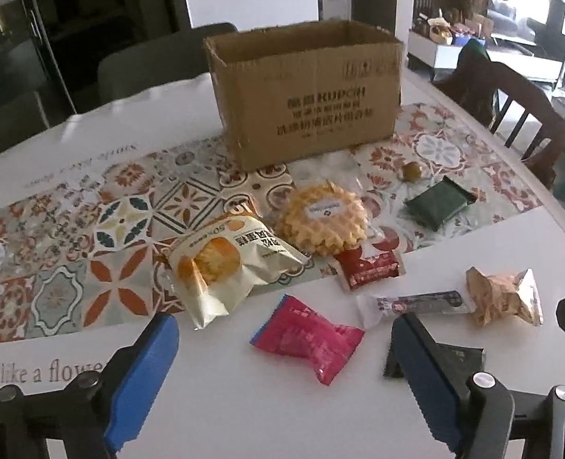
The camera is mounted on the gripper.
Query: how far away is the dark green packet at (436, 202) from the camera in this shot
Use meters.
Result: about 0.336 meters
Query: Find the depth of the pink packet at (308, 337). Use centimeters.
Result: about 23.7 centimeters
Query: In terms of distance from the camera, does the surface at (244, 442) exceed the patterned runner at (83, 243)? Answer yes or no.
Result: no
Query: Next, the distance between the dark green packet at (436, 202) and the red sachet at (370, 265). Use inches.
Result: about 5.1 inches
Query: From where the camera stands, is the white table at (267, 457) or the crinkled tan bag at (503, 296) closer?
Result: the white table
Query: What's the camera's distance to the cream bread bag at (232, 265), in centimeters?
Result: about 26.2 centimeters
